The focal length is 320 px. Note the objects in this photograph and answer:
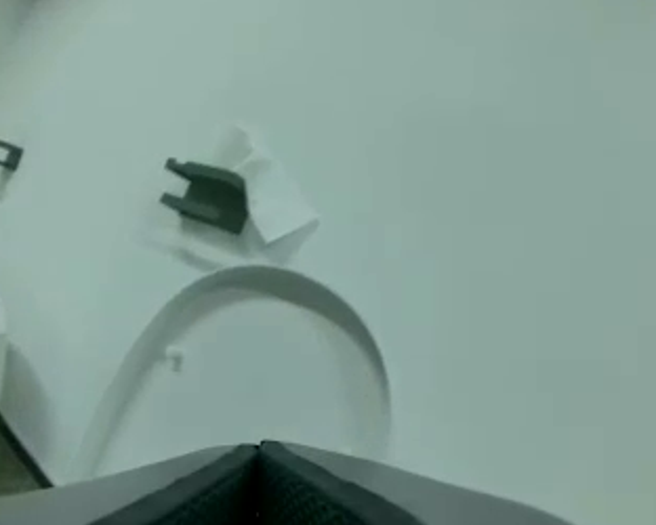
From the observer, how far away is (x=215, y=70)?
687 millimetres

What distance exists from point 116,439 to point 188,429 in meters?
0.132

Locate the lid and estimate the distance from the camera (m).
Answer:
[268,353], 0.381 m

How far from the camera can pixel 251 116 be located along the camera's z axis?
637 millimetres

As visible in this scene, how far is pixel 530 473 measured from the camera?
1.394 feet

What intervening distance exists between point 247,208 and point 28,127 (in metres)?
1.173

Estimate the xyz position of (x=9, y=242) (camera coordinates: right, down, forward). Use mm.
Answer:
(-1143, -99, 809)

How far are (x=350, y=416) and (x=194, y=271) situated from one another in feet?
1.420

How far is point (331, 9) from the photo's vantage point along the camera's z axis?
64.4cm

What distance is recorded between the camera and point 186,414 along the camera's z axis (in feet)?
1.214

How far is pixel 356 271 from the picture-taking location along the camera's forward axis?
0.541 metres

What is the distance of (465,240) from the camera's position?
1.676 ft

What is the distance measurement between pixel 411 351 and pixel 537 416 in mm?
229

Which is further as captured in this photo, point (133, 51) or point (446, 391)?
point (133, 51)

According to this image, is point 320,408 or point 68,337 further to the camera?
point 68,337

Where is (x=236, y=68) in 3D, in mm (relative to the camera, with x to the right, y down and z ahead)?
(-197, -463, 672)

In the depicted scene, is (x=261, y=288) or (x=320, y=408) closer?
(x=320, y=408)

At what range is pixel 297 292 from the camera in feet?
1.276
